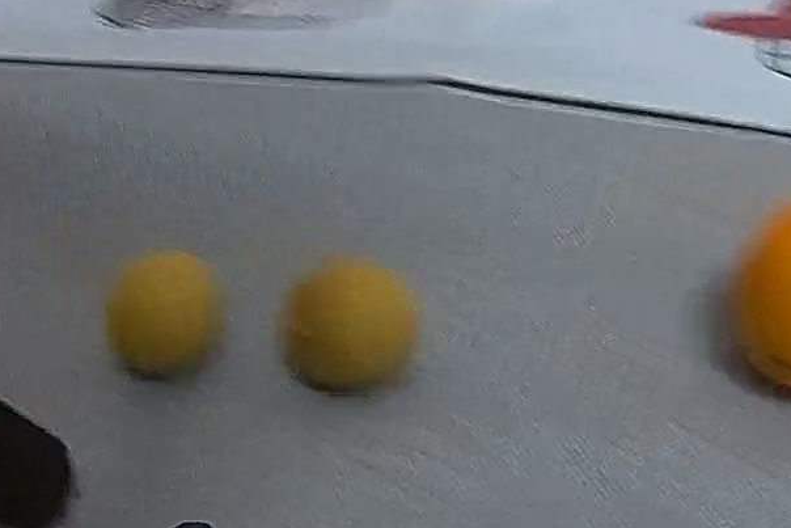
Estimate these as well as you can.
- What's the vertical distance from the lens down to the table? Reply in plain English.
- It's 0.135 meters up.
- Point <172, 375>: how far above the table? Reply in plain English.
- It's 0.000 meters up.
